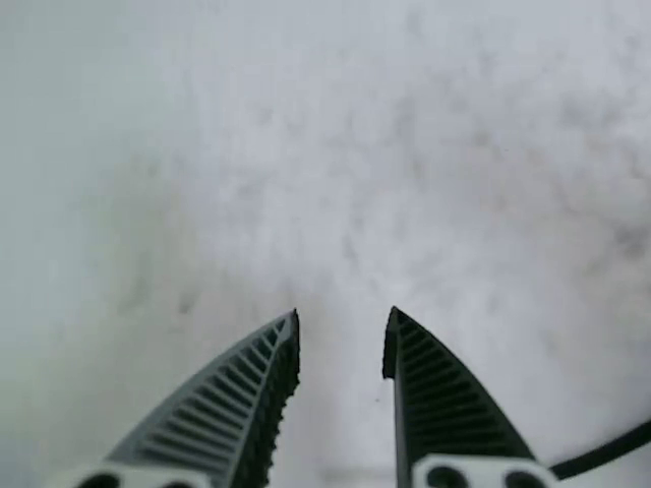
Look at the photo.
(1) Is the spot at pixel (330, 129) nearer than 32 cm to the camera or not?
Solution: Yep
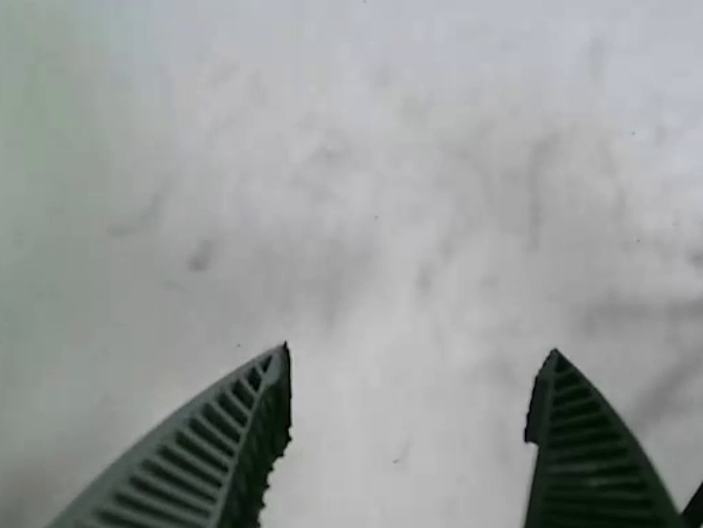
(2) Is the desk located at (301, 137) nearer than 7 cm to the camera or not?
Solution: Nope
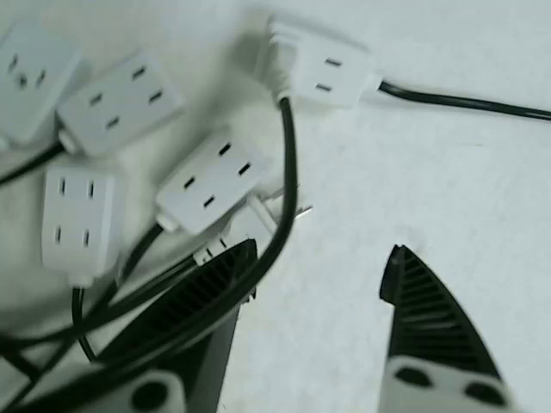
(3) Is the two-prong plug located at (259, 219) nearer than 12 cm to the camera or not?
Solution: Nope
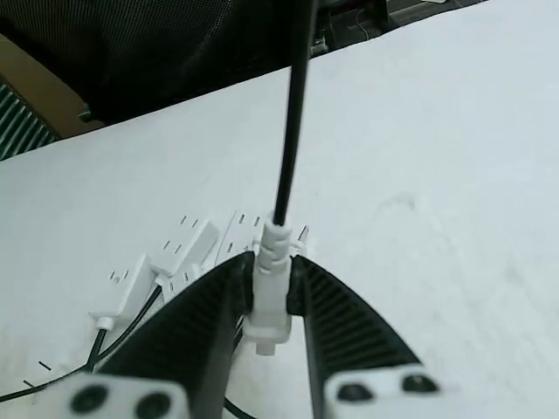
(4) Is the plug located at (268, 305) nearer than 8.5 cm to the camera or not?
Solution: Nope
